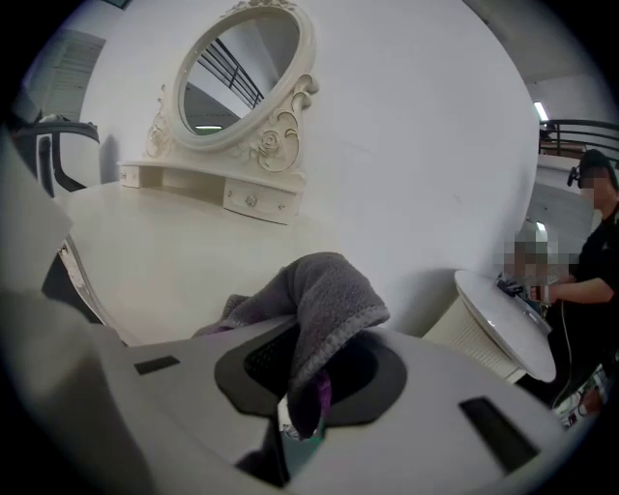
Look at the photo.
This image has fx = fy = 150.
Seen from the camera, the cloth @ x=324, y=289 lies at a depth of 8.9 centimeters.
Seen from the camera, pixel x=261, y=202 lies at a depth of 30.9 centimeters.
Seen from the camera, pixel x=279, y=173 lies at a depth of 38.9 centimeters.
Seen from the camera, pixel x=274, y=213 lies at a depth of 32.3 centimeters.
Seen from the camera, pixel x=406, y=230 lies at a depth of 48.1 centimeters.
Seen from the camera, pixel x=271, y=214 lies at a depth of 32.3 centimeters.
